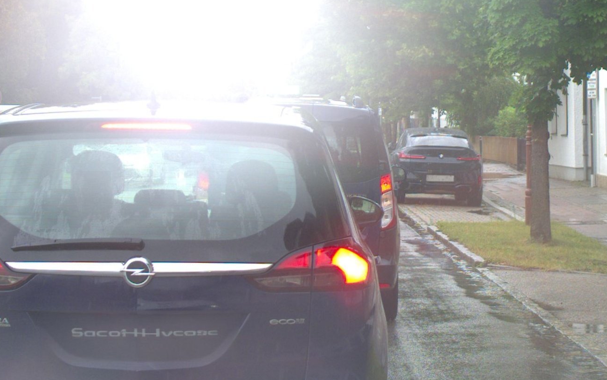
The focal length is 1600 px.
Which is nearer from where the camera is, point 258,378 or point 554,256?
point 258,378

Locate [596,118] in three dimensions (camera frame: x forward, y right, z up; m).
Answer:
(44.43, 8.19, 1.97)

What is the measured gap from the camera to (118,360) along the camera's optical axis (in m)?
5.45

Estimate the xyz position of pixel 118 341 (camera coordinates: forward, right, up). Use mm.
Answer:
(5460, -628, -513)

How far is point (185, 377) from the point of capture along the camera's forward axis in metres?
5.47

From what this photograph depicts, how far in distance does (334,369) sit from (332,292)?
0.29m

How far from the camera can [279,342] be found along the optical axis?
5.48 m

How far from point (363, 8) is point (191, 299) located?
131 feet

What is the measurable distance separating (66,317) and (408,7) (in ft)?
151

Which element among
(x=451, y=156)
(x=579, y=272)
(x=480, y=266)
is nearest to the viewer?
(x=579, y=272)

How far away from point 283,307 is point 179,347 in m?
0.39

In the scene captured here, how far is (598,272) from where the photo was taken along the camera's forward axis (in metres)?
17.4

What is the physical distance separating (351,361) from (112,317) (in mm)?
836

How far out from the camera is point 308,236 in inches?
220

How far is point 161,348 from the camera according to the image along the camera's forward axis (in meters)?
5.51

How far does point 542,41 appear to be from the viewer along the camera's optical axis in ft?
61.4

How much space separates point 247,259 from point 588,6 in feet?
53.7

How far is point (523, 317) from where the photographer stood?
13508 millimetres

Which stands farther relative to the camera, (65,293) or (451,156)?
(451,156)

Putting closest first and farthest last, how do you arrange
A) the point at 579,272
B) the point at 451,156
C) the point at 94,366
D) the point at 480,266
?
the point at 94,366 → the point at 579,272 → the point at 480,266 → the point at 451,156

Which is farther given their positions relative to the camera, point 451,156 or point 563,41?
point 451,156

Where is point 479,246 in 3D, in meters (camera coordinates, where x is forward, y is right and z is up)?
(20.07, 2.21, -0.70)

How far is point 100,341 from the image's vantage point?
547cm
